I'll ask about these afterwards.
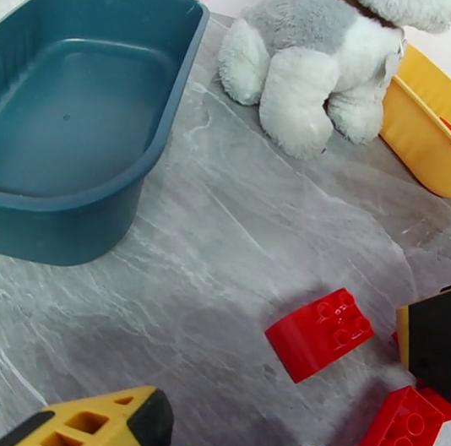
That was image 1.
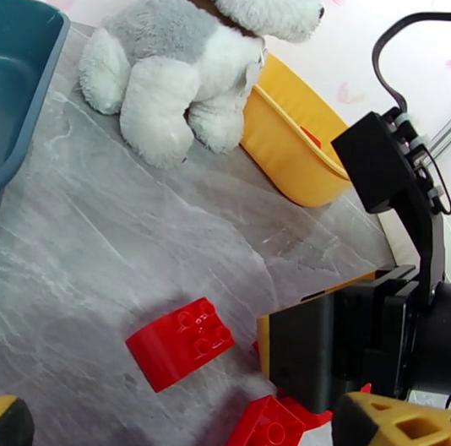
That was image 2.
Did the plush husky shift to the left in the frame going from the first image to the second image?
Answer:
yes
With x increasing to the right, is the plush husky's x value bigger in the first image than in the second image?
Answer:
yes
